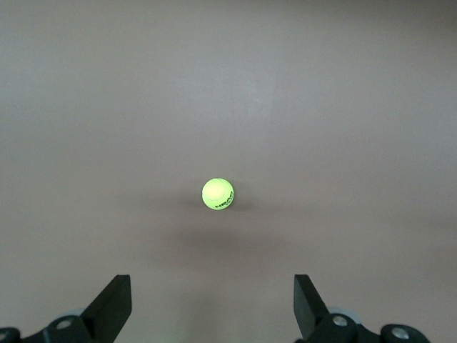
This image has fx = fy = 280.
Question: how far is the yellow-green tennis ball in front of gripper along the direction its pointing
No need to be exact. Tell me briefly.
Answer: Roughly 16 in.

